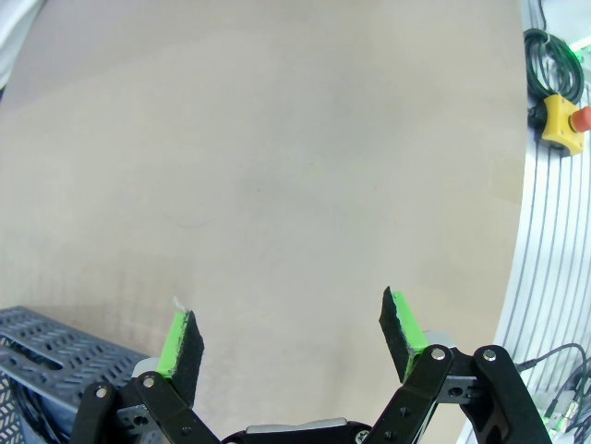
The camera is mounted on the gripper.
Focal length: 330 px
How far is the surface at (271, 96) from me, looking through this camera, in mm? No need to be exact. Don't use digits.

two hundred seventy-eight millimetres

From this vantage point, how far off is the yellow stop button at (563, 121), in mm? No need to be exact. Don't use digits.

three hundred eighty-two millimetres

Seen from the camera, which is farther off, the surface at (385, 49) or the surface at (528, 120)?

the surface at (528, 120)

The surface at (205, 352) closer than 400 millimetres to the lens? Reply YES or NO.

YES

